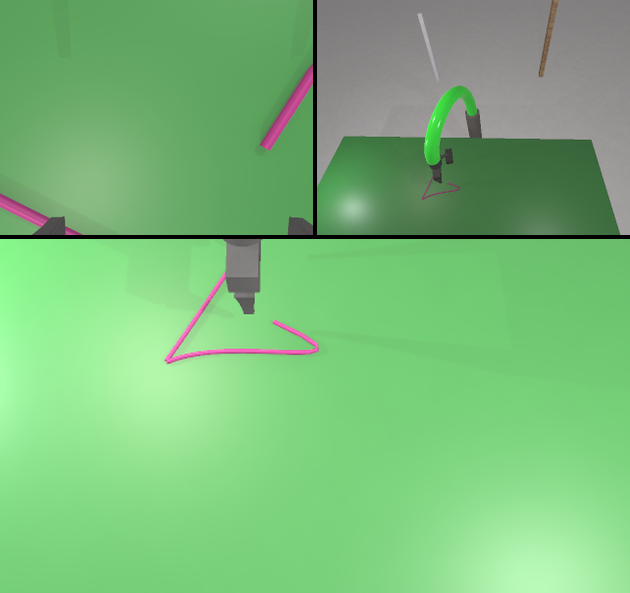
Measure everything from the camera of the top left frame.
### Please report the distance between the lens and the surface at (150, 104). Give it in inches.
6.1

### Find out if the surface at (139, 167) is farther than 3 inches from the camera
Yes.

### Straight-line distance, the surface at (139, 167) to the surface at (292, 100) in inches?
3.3

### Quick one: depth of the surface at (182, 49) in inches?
6.0

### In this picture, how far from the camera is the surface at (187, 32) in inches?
5.9

